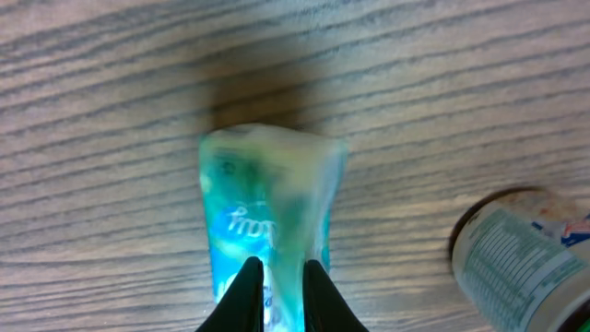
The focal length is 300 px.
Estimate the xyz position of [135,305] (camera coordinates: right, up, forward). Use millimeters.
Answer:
(-81, -72, 152)

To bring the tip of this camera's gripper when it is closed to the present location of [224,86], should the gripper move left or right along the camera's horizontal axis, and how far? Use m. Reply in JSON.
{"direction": "left", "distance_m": 0.027}

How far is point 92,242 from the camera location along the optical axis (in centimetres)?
13.9

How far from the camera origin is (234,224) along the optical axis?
10.9cm

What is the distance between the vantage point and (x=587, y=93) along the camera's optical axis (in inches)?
5.19

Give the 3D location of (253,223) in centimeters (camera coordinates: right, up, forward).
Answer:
(-1.4, -2.1, 10.7)

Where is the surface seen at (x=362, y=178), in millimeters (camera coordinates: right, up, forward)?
(32, -6, 137)

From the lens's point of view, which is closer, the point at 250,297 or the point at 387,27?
the point at 250,297

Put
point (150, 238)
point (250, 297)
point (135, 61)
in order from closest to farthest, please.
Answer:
point (250, 297) → point (135, 61) → point (150, 238)

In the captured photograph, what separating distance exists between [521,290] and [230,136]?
0.12 m

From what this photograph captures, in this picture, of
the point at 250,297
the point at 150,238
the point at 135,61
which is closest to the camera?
the point at 250,297

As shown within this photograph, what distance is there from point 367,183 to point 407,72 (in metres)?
0.05

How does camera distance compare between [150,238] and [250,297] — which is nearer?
[250,297]

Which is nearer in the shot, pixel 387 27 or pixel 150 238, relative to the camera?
pixel 387 27

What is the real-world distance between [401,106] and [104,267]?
15.8cm

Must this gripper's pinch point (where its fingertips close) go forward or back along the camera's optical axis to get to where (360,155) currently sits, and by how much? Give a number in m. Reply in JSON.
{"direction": "forward", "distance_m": 0.039}

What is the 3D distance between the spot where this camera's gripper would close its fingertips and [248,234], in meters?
0.02

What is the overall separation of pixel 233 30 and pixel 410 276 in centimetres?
14.6

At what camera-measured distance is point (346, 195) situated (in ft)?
0.46

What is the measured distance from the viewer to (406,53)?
12.1 cm

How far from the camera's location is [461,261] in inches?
5.55

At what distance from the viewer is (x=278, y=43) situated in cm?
11.7

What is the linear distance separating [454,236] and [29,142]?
0.653 feet

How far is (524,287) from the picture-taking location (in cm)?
10.8

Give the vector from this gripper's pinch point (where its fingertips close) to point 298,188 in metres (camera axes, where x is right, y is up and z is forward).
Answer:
(0.002, 0.027, 0.010)

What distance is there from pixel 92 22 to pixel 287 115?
81 mm

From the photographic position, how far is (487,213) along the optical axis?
0.14 meters
